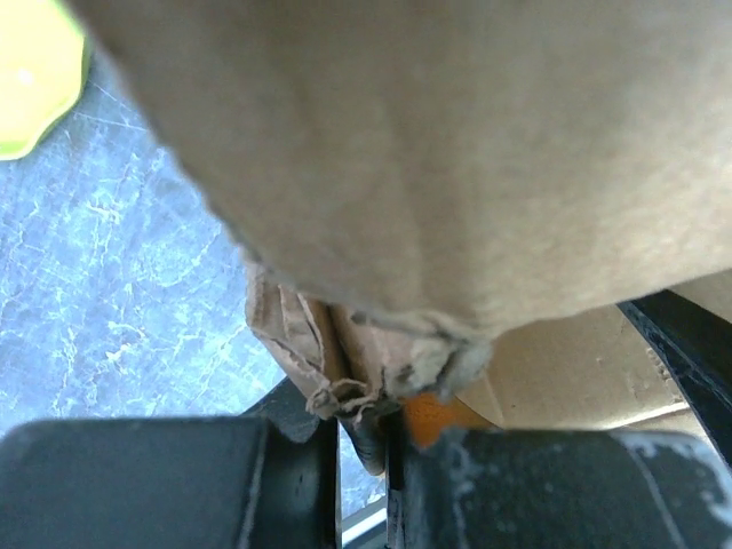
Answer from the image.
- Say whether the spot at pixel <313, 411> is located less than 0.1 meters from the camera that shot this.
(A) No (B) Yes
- B
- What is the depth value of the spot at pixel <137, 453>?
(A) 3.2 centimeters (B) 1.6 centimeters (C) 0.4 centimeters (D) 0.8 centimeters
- A
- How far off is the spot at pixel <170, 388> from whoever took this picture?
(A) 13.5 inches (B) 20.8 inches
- A
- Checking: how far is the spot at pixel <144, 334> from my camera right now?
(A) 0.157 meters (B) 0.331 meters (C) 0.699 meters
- B
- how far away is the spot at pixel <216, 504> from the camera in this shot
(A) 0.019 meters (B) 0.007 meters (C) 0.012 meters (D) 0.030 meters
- D
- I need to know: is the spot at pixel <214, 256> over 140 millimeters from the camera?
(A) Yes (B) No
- A
